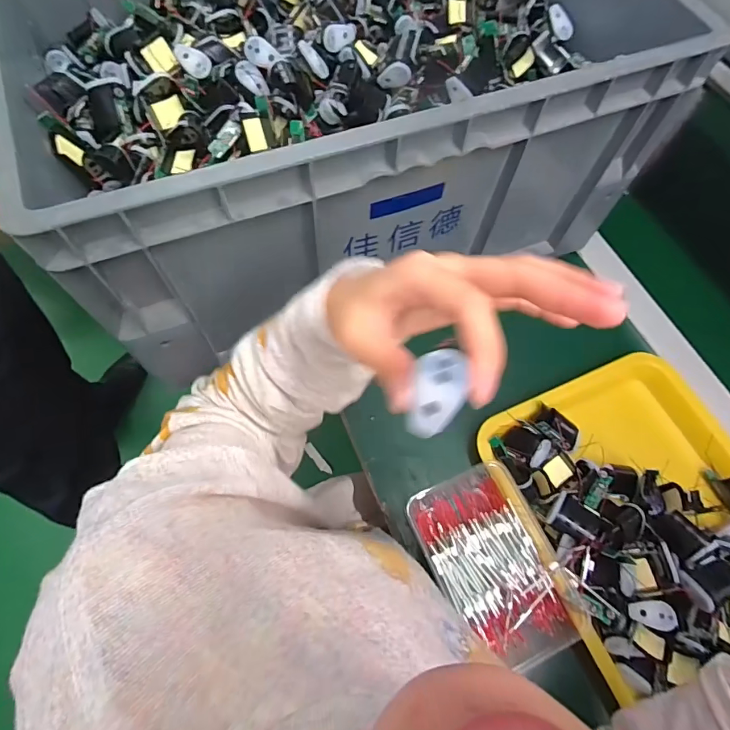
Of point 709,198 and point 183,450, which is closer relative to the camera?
point 183,450

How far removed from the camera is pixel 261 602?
0.21 meters

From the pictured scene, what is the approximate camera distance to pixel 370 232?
1.398 ft

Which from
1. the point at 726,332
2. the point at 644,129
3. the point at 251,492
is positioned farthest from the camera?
the point at 726,332

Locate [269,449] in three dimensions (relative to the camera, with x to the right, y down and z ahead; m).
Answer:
(-0.074, 0.066, 0.347)

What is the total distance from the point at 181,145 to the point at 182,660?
407mm

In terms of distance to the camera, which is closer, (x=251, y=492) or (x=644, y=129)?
(x=251, y=492)

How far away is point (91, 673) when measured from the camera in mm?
158

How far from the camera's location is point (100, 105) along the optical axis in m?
0.42

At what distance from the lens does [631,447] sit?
0.55 meters

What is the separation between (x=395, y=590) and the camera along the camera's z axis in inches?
10.94

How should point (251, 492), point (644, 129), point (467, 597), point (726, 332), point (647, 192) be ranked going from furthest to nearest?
point (647, 192)
point (726, 332)
point (644, 129)
point (467, 597)
point (251, 492)

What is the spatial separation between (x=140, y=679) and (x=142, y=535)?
57mm

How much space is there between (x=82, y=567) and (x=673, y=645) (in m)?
0.47

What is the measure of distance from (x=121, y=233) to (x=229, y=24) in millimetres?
327

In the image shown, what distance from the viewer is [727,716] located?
269mm

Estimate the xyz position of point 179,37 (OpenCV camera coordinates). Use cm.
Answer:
(-19.5, -34.5, 46.8)

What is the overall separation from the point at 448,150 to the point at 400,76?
0.14 m

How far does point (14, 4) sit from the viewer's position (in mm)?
445

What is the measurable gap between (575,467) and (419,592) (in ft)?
0.83

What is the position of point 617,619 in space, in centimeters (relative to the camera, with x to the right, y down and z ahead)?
(22.7, 23.0, 40.0)

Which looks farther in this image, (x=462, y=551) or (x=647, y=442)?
(x=647, y=442)

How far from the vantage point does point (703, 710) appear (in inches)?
11.16
